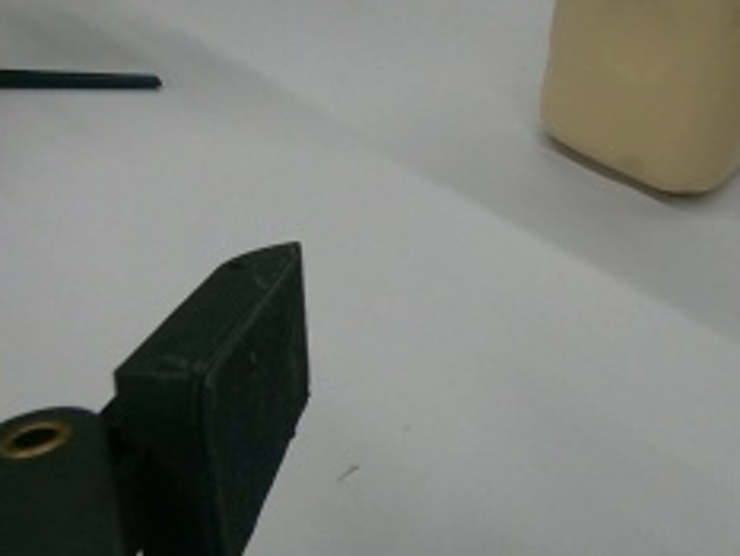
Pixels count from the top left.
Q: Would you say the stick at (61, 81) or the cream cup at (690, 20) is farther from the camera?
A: stick
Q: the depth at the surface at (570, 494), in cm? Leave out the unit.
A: 17.3
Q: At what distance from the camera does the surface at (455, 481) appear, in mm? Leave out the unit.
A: 177
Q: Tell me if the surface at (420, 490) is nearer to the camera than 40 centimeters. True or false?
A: True
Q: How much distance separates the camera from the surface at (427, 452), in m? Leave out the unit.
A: 0.183
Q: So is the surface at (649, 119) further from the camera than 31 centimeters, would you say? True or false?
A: False
